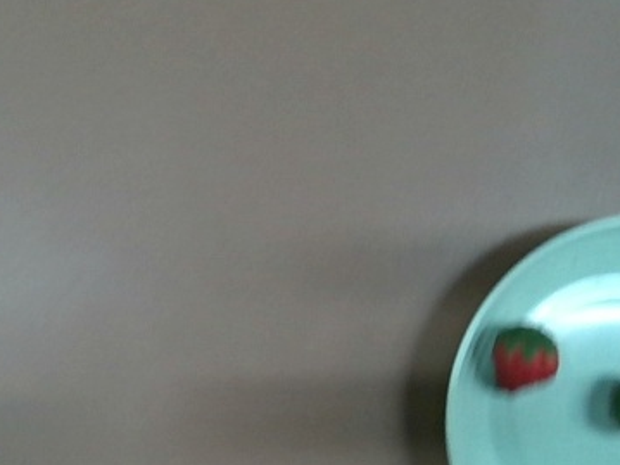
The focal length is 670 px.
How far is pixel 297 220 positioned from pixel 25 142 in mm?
146

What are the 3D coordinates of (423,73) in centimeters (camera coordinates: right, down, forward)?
(5.8, -8.2, 36.4)

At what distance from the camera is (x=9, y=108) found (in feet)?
1.094

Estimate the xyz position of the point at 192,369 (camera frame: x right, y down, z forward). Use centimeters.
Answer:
(-6.1, 7.1, 33.8)

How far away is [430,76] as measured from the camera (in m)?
0.364

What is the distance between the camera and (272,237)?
0.348m

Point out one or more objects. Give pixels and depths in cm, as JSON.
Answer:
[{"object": "plate", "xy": [613, 419], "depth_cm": 36.0}]

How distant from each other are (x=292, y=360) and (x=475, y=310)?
99mm

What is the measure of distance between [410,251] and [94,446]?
0.193 m

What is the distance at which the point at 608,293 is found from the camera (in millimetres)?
362

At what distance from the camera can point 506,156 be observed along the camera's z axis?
1.202ft

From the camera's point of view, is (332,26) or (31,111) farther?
(332,26)

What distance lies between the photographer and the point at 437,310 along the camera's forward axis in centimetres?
35.7

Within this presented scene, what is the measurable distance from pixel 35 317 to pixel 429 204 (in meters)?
0.212

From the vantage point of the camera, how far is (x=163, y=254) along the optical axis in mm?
340

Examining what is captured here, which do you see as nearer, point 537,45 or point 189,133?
point 189,133

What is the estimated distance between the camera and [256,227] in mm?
347
